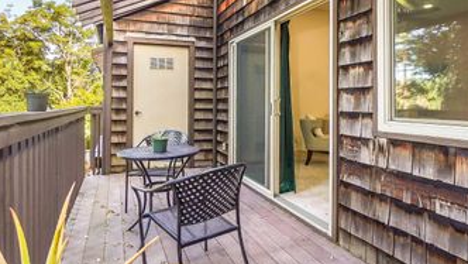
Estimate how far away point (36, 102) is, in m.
2.367
